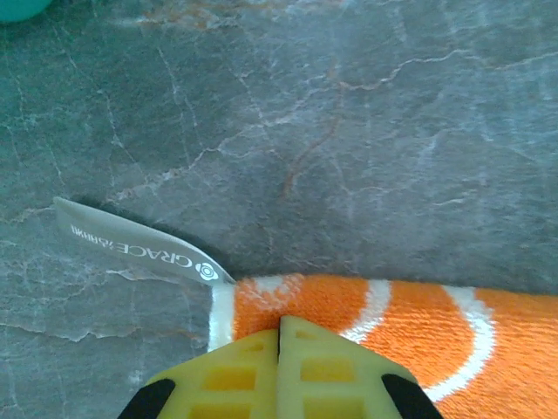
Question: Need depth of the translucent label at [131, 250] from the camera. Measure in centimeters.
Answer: The translucent label at [131, 250] sits about 11.0 cm away.

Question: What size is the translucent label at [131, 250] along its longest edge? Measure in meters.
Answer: Best guess, 0.061 m.

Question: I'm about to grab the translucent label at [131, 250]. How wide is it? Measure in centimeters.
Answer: roughly 1.2 cm

